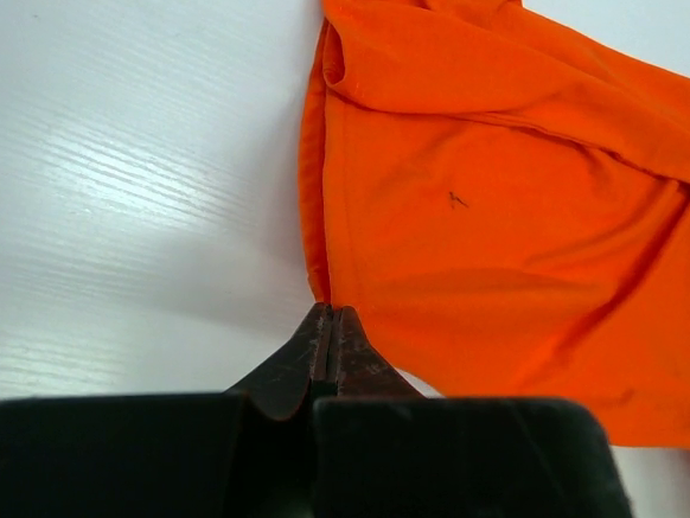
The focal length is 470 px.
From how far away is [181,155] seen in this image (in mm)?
246

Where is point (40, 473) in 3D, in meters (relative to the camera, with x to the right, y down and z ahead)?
(-0.020, 0.014, 0.031)

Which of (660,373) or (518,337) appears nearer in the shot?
(518,337)

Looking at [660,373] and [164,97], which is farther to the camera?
[660,373]

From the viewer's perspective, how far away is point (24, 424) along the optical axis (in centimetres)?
3.3

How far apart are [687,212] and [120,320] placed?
0.411m

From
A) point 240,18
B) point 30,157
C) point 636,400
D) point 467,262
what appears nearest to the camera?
point 30,157

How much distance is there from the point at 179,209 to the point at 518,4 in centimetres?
25.1

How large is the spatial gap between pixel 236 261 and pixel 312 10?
15.0 centimetres

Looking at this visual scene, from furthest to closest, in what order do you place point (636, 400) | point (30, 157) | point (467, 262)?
1. point (636, 400)
2. point (467, 262)
3. point (30, 157)

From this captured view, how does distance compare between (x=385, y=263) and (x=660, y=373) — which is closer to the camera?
(x=385, y=263)

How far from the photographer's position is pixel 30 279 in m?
0.226

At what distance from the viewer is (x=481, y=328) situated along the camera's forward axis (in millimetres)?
295

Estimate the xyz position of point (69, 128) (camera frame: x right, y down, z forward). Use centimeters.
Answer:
(-13.5, -6.4, 22.8)

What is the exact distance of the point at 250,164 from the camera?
0.259 metres

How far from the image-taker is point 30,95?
0.730 feet

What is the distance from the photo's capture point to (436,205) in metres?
0.286

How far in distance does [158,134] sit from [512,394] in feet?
0.874

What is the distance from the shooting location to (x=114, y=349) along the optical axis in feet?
0.784

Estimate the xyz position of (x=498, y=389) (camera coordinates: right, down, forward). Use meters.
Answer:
(0.101, 0.086, 0.302)

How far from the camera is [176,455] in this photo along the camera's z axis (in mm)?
32

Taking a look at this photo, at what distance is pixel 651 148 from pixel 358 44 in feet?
0.785

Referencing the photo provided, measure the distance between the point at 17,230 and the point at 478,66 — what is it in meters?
0.266
